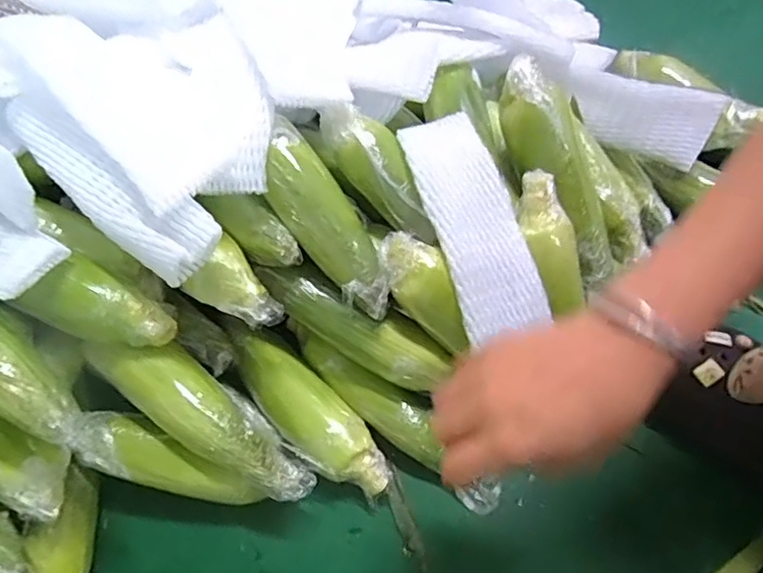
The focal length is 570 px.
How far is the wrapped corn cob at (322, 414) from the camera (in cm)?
53.2
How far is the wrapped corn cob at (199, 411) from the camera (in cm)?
49.1
